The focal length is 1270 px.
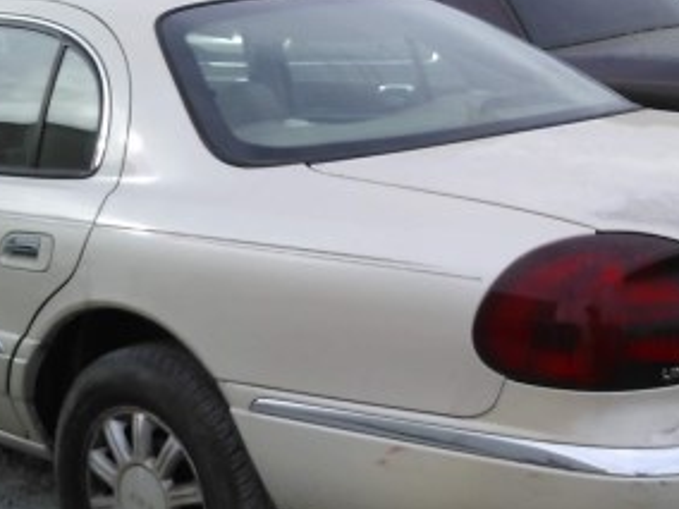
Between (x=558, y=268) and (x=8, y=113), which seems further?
(x=8, y=113)

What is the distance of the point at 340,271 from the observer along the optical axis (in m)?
2.49

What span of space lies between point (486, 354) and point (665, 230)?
16.1 inches

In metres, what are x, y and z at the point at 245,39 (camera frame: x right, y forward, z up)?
(-0.24, 3.24, 0.55)

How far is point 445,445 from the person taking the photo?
2.38 m

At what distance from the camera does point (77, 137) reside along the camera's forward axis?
3.13 metres

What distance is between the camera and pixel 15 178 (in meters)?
3.23

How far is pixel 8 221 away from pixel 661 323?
65.1 inches

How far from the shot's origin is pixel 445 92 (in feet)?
10.9

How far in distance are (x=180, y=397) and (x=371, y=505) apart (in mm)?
504

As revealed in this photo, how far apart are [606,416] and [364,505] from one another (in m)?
0.52

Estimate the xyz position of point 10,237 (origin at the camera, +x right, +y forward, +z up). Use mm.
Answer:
(-816, 3133, 42)

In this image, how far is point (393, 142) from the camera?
2961 millimetres

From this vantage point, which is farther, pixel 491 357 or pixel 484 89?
pixel 484 89

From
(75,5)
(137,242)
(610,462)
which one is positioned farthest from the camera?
(75,5)

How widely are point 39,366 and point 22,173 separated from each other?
19.6 inches

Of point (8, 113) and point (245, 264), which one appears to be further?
point (8, 113)

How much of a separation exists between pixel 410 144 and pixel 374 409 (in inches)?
29.6

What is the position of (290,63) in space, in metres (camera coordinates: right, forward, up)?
(-0.12, 3.21, 0.48)

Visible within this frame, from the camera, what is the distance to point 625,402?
2299mm

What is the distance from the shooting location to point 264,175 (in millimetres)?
2760

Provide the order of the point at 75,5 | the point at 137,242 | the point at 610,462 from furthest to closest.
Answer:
the point at 75,5 > the point at 137,242 > the point at 610,462

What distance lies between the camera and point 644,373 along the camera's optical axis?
2.31 m
